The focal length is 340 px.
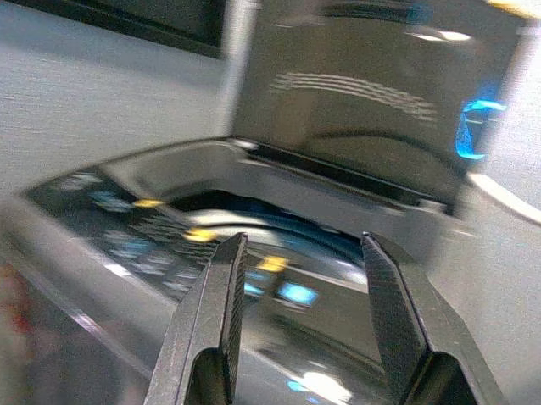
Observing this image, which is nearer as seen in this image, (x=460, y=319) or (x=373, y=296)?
(x=460, y=319)

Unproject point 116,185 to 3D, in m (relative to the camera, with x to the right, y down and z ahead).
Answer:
(-0.182, -0.021, 0.404)

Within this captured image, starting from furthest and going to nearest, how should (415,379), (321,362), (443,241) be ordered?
(443,241), (321,362), (415,379)

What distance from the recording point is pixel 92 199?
1.211 ft

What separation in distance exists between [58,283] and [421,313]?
1.142ft

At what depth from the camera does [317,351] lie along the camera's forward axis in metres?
0.226

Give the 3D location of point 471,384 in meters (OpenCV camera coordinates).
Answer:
(0.037, 0.033, 0.062)

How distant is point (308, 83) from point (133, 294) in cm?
44.8

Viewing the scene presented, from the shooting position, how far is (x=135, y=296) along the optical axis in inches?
10.51

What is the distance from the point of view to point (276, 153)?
608 mm

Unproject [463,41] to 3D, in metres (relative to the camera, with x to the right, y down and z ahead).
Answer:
(0.260, -0.218, 0.455)

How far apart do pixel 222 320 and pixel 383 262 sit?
1.80 inches

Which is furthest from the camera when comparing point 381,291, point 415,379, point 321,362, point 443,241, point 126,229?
point 443,241

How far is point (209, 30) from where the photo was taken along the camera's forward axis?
76.8cm

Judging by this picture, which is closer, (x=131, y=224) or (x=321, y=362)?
(x=321, y=362)

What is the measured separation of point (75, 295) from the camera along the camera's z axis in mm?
313

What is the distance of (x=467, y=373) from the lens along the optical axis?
63 mm

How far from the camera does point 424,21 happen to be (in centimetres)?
46.4

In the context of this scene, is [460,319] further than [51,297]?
No

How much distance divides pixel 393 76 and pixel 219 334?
1.758 ft

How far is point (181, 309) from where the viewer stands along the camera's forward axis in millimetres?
78

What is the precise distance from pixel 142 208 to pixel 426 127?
413mm

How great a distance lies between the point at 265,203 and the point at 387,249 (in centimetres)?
51.9
